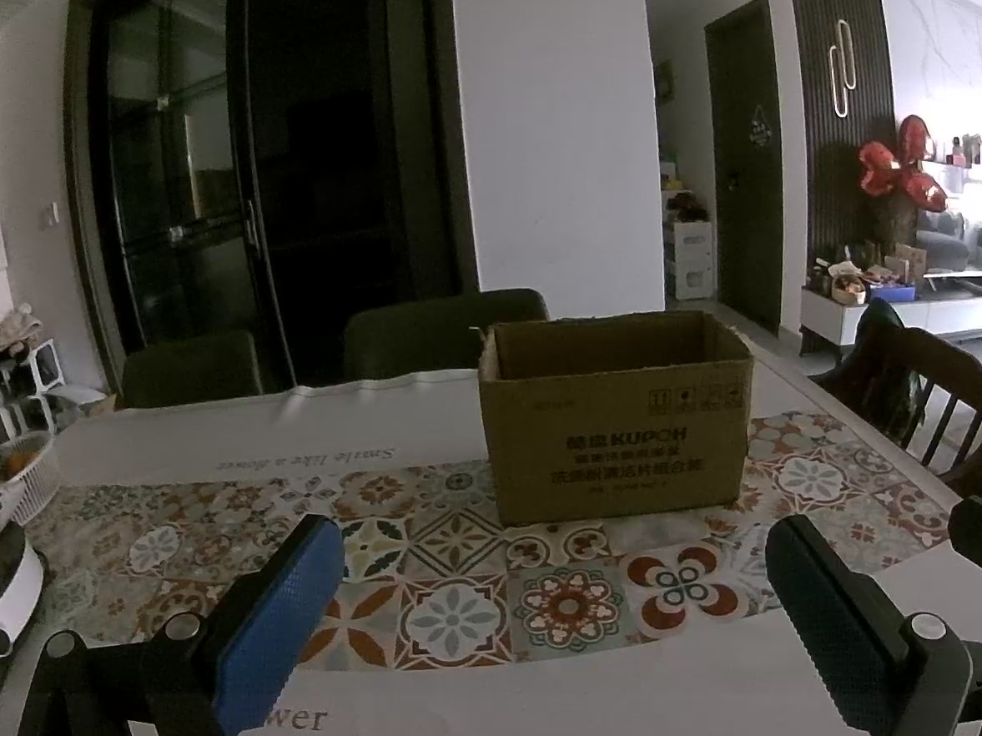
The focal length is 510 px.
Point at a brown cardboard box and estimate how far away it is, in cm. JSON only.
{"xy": [604, 417], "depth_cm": 41.7}
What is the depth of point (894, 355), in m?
0.702
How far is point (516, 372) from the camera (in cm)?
54.9
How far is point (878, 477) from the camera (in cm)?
46.2
